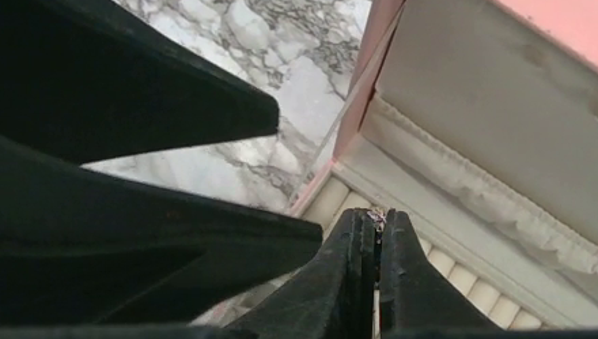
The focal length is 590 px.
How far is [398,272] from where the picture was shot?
0.097 meters

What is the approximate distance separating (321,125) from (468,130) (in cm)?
16.5

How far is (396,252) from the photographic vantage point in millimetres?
108

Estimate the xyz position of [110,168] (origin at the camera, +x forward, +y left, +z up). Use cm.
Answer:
(39.8, 11.6, 0.1)

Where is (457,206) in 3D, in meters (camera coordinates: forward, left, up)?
(0.297, -0.082, -0.019)

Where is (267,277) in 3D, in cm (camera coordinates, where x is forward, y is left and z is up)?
(15.3, 0.7, -2.7)

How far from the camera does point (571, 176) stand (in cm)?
21.5

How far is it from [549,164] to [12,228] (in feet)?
0.617

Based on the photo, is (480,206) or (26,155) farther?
(480,206)

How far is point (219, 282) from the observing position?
144 millimetres

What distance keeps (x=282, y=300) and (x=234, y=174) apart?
0.995 feet

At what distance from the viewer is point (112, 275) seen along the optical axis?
0.124 meters

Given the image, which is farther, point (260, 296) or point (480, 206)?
point (260, 296)

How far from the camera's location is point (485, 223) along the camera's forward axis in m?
0.294

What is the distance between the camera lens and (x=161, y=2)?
41.5 centimetres

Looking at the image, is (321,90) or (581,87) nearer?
(581,87)

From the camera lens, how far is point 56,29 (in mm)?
135

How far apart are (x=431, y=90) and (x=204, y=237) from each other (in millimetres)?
134

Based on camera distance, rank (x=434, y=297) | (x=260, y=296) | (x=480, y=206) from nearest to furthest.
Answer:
(x=434, y=297), (x=480, y=206), (x=260, y=296)

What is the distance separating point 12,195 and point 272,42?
0.325m

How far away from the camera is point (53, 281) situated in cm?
11.9

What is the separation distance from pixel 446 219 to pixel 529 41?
14.3cm

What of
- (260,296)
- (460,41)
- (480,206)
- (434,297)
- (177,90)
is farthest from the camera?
(260,296)
